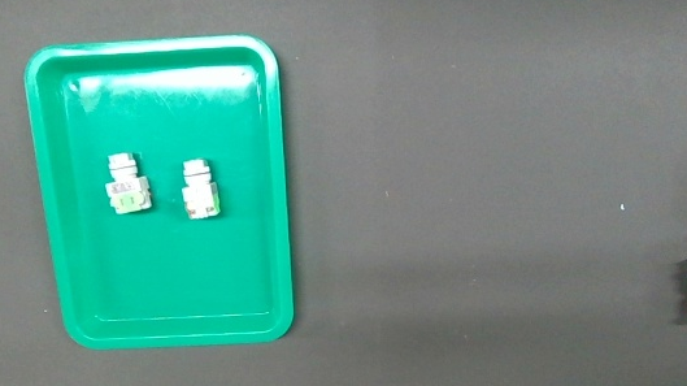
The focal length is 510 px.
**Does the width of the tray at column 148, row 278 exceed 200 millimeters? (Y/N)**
Y.

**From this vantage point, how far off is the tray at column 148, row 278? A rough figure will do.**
59 centimeters.

